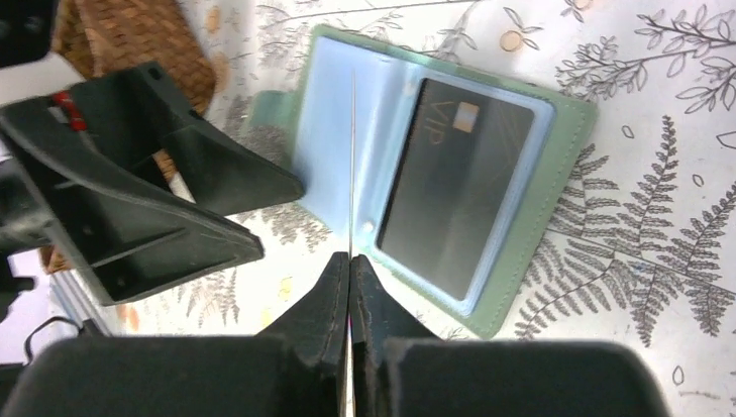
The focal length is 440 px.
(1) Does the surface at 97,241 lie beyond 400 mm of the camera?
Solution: No.
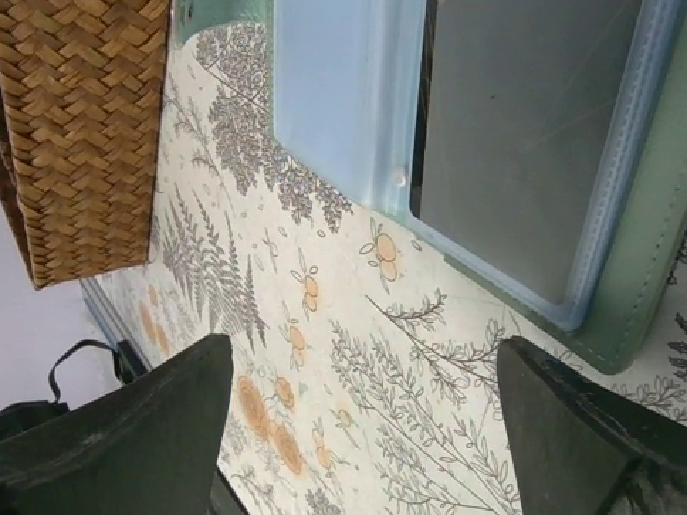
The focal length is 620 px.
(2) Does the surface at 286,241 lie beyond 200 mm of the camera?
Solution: Yes.
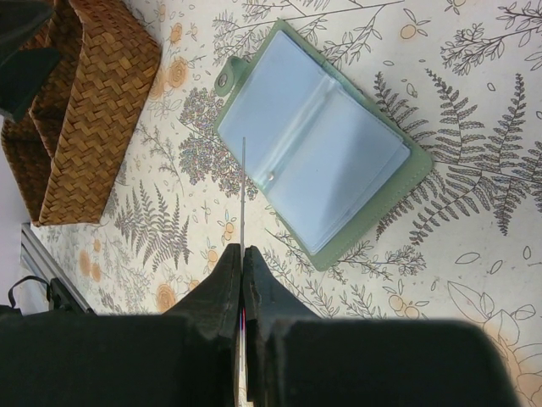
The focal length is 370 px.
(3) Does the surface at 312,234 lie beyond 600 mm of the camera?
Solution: No.
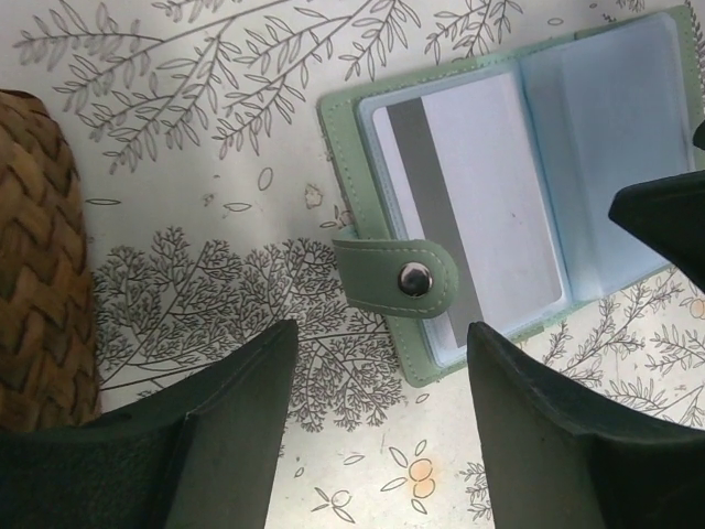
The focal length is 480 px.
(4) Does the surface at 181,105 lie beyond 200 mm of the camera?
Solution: No.
